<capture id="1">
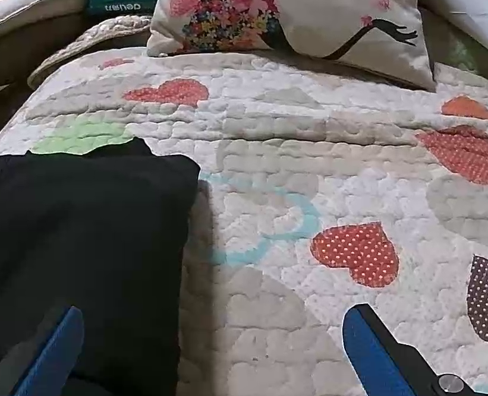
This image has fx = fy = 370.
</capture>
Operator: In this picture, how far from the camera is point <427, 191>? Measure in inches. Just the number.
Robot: 11.3
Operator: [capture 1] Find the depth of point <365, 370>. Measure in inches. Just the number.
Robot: 3.8
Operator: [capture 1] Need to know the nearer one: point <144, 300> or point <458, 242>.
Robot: point <144, 300>
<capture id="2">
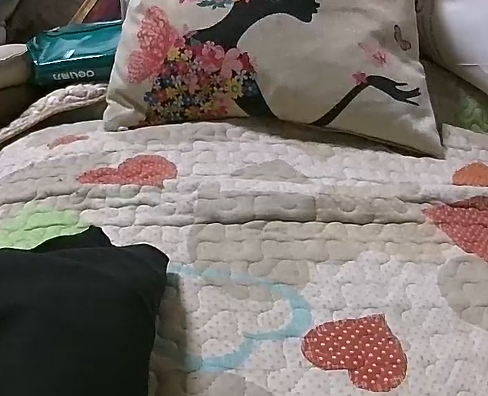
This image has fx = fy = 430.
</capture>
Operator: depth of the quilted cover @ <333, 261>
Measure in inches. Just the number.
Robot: 11.6
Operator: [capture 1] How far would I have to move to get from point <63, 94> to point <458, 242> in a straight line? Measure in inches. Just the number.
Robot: 17.0
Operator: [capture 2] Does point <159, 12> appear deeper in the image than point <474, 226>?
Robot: Yes.
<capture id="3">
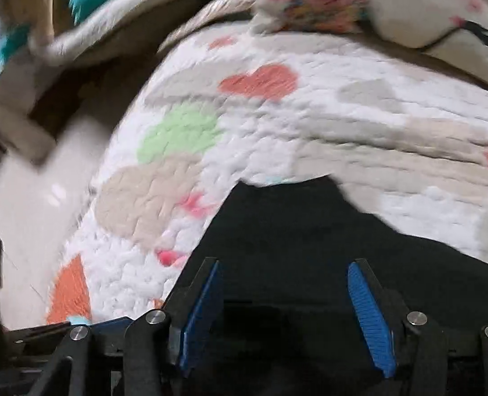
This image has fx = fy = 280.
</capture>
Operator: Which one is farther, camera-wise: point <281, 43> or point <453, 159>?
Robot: point <281, 43>
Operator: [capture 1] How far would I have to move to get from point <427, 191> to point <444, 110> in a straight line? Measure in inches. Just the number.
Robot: 6.1
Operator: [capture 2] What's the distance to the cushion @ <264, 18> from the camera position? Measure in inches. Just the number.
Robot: 16.6
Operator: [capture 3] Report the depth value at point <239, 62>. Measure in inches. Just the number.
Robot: 13.0
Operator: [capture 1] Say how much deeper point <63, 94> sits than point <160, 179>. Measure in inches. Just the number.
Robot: 6.9
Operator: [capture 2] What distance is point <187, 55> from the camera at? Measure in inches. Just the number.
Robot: 17.2
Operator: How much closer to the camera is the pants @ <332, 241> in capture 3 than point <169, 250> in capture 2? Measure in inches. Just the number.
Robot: 4.2
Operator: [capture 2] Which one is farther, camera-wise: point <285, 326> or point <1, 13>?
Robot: point <1, 13>
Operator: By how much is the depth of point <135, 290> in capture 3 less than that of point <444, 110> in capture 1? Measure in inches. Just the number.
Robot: 6.0
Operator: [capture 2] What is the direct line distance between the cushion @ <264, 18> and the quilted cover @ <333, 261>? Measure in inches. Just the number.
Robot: 10.5
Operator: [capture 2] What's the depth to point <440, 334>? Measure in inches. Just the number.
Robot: 9.5
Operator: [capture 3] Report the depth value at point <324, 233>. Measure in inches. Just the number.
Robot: 7.8
